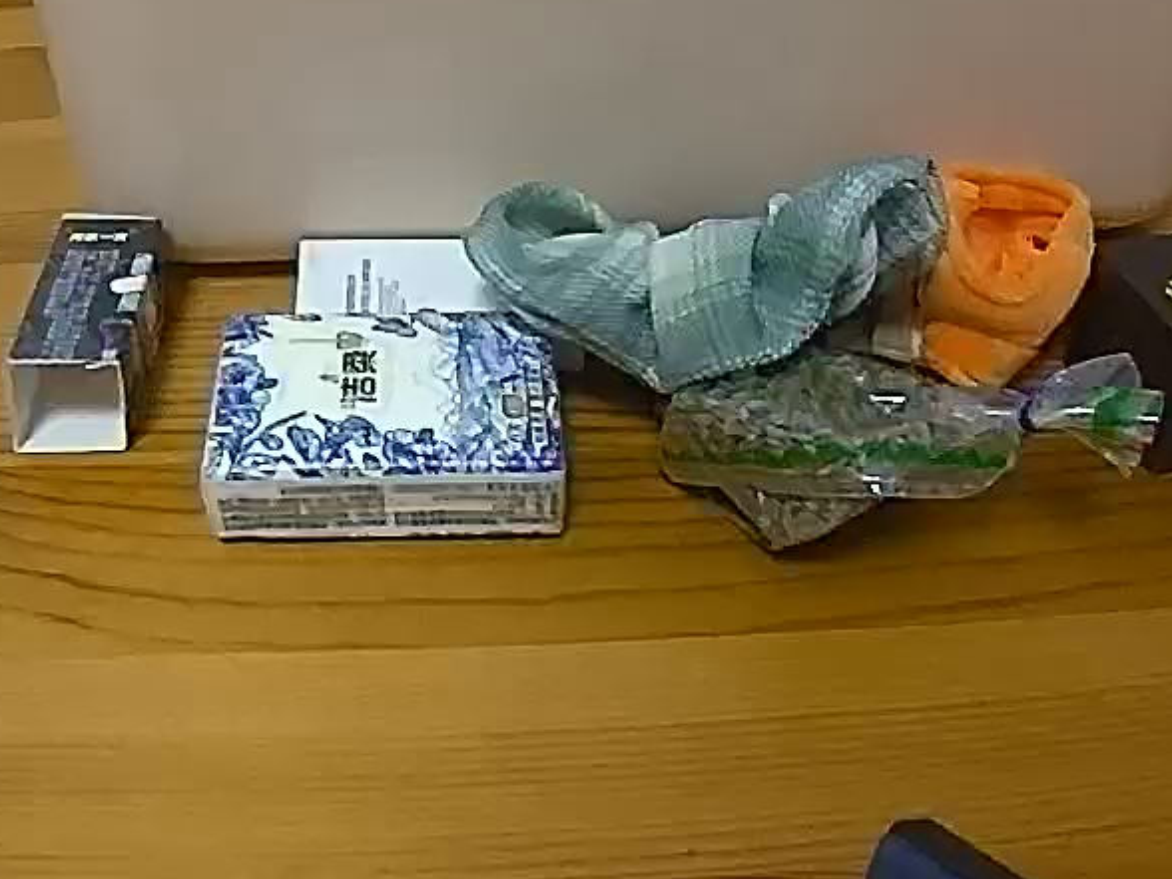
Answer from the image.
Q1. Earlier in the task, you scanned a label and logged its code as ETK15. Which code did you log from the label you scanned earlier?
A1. The code I logged was ETK15.

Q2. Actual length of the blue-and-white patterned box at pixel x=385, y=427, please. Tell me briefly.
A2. I'd say 6.5 centimetres.

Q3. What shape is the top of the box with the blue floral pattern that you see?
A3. Rectangular

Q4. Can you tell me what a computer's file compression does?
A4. It encodes data so that a file takes up less storage space.

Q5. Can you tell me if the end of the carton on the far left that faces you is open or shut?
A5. The end facing me is open.

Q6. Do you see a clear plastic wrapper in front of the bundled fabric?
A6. Yes, there is one.

